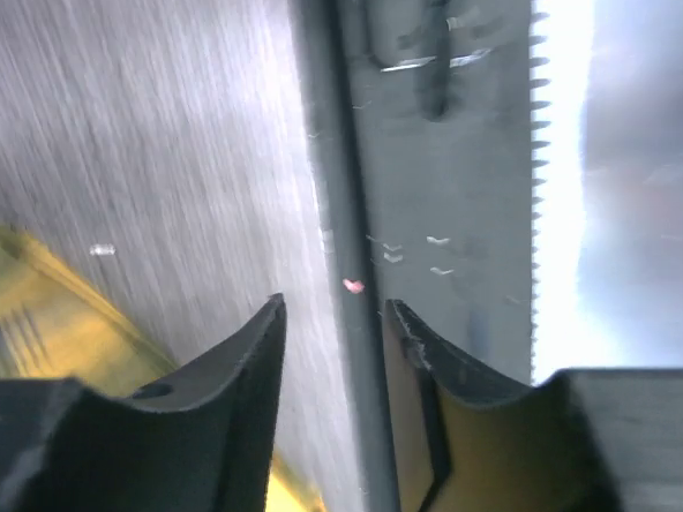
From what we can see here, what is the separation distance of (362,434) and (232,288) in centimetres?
12.2

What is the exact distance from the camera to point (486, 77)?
0.691 ft

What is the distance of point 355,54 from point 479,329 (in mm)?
166

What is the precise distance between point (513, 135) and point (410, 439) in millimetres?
182

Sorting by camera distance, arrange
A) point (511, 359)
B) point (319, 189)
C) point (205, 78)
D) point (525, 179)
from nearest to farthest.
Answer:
point (205, 78) → point (319, 189) → point (525, 179) → point (511, 359)

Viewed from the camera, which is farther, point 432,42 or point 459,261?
point 459,261

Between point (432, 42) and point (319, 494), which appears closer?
point (432, 42)

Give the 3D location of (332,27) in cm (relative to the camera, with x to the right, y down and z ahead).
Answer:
(-0.3, -9.3, 18.2)

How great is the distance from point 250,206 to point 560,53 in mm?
170

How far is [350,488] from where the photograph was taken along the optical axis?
0.27 m

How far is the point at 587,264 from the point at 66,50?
0.943 feet

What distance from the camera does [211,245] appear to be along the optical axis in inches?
7.66

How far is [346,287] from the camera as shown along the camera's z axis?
0.740 ft

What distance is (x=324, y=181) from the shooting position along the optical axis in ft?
0.67

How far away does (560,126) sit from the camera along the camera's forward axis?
0.773 feet

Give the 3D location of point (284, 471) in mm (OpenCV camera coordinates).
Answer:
(-31, 118, 250)

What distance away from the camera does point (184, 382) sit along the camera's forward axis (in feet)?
0.26

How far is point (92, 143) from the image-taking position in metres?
0.17

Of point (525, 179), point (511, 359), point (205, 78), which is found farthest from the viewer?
point (511, 359)

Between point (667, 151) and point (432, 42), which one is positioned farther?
point (667, 151)

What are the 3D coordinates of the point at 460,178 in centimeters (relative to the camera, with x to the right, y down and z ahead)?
(6.0, -3.9, 22.5)

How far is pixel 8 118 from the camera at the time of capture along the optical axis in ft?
0.51

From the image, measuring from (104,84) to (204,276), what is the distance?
8.3 centimetres
